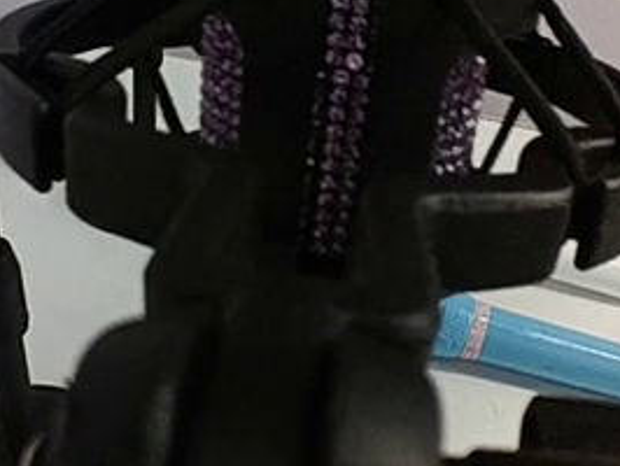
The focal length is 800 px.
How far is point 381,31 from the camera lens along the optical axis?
0.293 feet

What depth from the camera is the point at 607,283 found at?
0.549 m

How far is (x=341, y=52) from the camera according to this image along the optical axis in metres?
0.090

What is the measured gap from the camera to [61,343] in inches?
18.05

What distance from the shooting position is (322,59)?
0.091 m

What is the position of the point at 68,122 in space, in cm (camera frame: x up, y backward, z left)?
(1.4, -9.4, 3.0)

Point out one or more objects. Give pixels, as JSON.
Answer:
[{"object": "black shock-mount ring", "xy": [590, 164]}]

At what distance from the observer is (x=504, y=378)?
1.580ft

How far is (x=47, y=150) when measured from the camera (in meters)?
0.097

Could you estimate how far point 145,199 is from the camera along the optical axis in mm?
91

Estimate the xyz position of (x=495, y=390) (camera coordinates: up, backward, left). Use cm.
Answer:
(-9.6, -47.2, -11.4)
